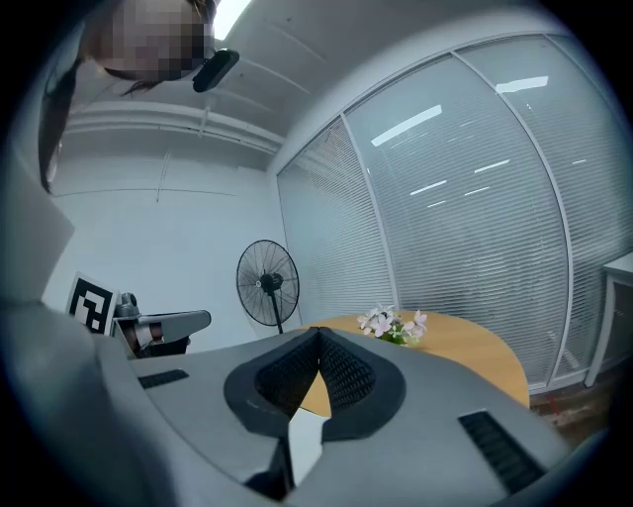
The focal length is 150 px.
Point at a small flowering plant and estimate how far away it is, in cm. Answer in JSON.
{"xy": [388, 326], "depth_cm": 38.2}
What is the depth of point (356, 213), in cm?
105.3
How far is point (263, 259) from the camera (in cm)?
132.5
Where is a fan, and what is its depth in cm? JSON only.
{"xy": [267, 269], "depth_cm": 132.3}
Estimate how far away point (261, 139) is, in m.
1.52
